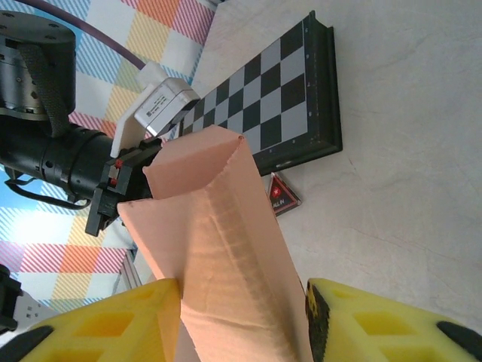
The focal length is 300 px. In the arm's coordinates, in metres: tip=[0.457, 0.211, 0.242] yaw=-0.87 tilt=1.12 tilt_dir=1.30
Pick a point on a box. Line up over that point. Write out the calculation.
Box: pixel (219, 227)
Spot straight below the gripper: (242, 293)
Error right in the picture ≈ 0.017 m (measured parallel to the ground, though from here the point appears left of the landing spot)
Error up in the picture ≈ 0.016 m
Picture right, in the arm's axes = (cos(yaw), sin(yaw)) = (cos(-0.87), sin(-0.87)) = (0.645, -0.764)
Picture up, in the arm's axes = (-sin(yaw), cos(yaw)) = (0.764, 0.645)
Move = error right × picture right + error up × picture up = 0.017 × (0.645, -0.764) + 0.016 × (0.764, 0.645) = (0.023, -0.003) m
Target = tip + move = (0.457, 0.211) + (0.023, -0.003) = (0.480, 0.208) m
Distance to move = √(0.023² + (-0.003)²) = 0.023 m
Lined up before the move (within 0.02 m)? 0.023 ≥ 0.02, so no
